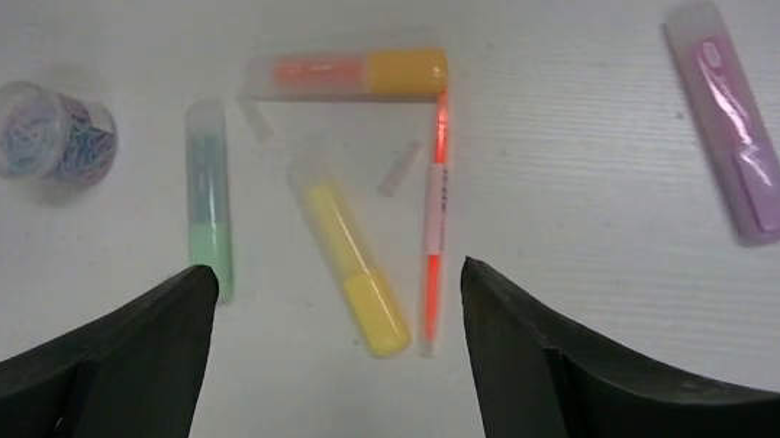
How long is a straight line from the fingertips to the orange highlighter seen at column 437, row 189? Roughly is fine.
Estimated at 7 inches.
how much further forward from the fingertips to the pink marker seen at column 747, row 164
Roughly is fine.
4 inches forward.
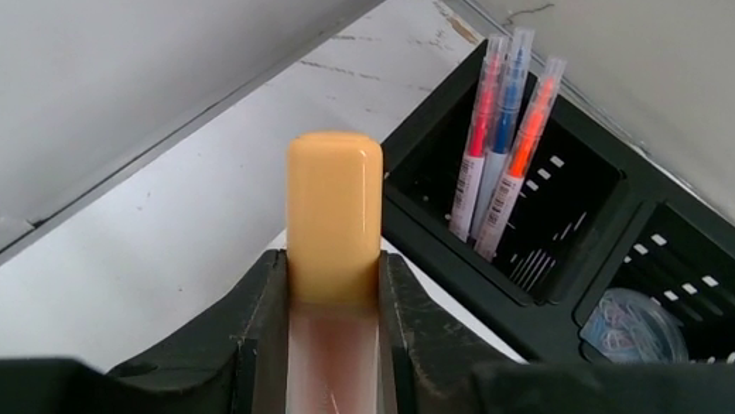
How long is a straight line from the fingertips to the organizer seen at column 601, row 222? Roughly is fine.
Estimated at 5 inches.
